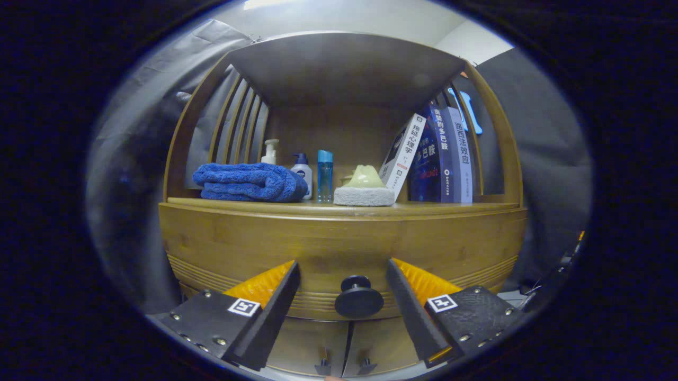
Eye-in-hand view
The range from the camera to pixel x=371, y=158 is 52 centimetres.
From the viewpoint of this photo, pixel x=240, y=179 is 21 centimetres away.
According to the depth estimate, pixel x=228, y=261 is 14 centimetres from the camera.
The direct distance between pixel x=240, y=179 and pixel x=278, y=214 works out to 11 centimetres.
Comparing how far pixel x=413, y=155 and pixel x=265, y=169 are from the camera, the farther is pixel x=413, y=155.
